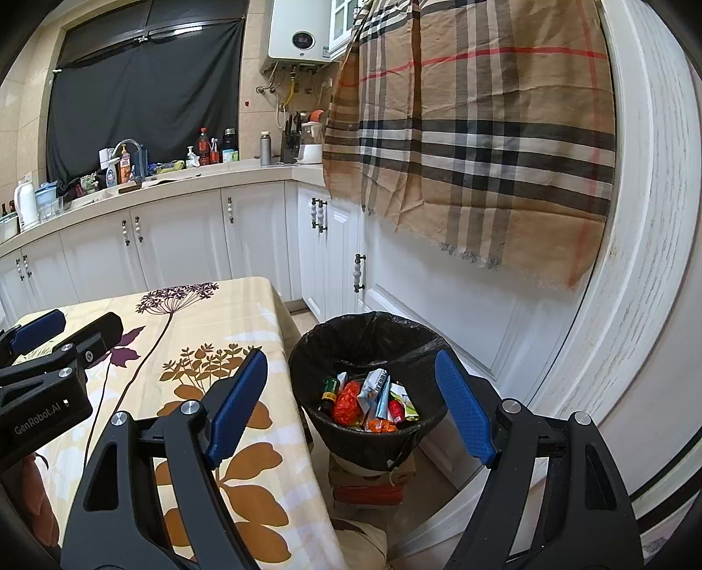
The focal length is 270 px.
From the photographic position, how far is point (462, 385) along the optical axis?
0.09 metres

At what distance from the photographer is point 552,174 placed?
0.768 feet

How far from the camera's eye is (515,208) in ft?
0.96

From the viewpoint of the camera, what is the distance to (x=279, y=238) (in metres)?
1.26

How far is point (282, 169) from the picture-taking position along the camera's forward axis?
1.10 meters

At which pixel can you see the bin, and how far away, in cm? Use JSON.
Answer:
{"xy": [364, 333], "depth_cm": 52.7}

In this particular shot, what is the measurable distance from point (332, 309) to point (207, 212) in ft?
2.27

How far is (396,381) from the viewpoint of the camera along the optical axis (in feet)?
1.58

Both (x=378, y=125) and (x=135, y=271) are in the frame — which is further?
(x=135, y=271)

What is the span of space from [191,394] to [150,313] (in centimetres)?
22.5

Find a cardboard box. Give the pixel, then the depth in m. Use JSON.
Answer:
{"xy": [373, 475], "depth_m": 0.456}

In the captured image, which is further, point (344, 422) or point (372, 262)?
point (372, 262)

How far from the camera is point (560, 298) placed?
29.3cm

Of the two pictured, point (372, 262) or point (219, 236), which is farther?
point (219, 236)

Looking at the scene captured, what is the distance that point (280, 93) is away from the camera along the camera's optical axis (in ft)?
4.47

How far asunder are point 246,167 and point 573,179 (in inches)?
65.86

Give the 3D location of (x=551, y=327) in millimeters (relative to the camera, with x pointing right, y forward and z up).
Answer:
(289, 312, -65)

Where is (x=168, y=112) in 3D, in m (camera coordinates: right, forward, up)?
(-1.140, 1.127, 1.057)

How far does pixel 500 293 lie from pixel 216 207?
111.3 cm
